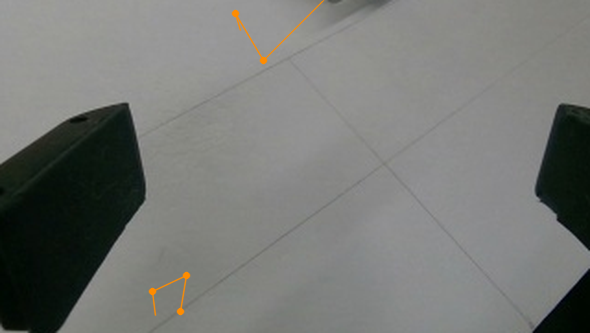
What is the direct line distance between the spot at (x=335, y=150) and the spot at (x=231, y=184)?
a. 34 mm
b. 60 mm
b

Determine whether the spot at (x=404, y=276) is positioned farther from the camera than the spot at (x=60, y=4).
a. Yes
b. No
b

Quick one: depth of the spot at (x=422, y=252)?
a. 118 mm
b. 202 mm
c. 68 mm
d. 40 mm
b

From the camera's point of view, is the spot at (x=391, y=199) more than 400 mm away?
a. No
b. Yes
a

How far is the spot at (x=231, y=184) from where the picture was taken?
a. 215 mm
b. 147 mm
a

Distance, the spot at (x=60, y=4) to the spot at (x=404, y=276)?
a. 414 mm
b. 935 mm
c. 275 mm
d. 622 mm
c

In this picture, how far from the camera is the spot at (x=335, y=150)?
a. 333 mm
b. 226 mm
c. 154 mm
b

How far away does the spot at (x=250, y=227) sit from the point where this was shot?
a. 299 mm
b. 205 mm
b

